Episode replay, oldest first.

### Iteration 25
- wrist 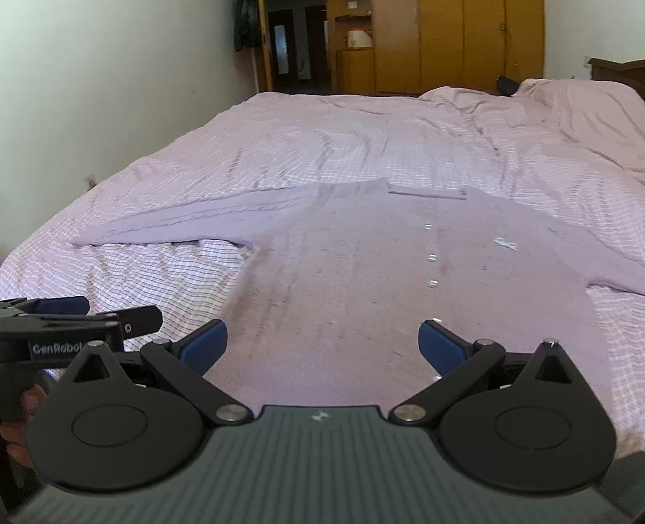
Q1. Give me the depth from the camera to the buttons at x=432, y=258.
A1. I'd say 0.394 m.


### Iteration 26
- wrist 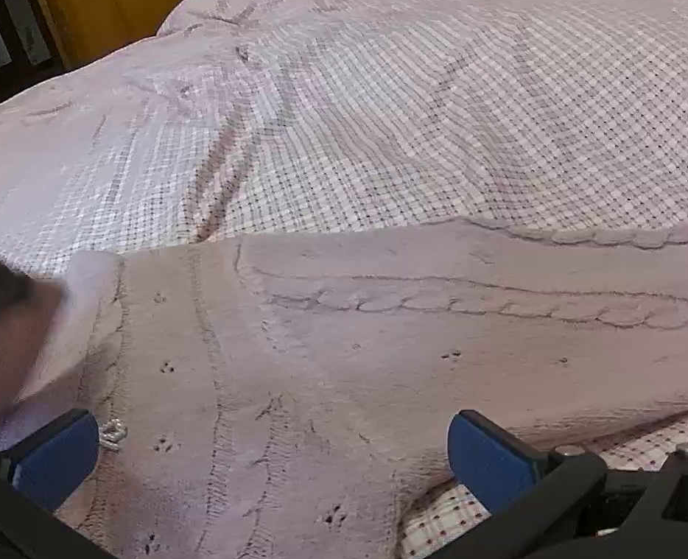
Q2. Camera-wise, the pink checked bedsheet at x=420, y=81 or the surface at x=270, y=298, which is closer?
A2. It's the surface at x=270, y=298.

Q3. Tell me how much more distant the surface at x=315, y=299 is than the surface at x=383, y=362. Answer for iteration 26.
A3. Looks like 0.043 m.

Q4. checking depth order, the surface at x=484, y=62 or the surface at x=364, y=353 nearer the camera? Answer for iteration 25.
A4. Should be the surface at x=364, y=353.

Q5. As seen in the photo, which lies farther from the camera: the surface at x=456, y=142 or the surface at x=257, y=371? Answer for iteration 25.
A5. It's the surface at x=456, y=142.

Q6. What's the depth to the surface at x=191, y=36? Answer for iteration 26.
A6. It's about 1.079 m away.

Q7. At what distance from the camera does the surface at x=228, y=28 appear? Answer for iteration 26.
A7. 1.058 m, roughly.

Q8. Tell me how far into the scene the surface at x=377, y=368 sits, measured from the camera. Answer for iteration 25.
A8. I'd estimate 0.272 m.

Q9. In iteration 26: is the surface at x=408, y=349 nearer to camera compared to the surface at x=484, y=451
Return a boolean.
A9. false

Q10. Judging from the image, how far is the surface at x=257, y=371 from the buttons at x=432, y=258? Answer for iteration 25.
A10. Close to 0.269 m.

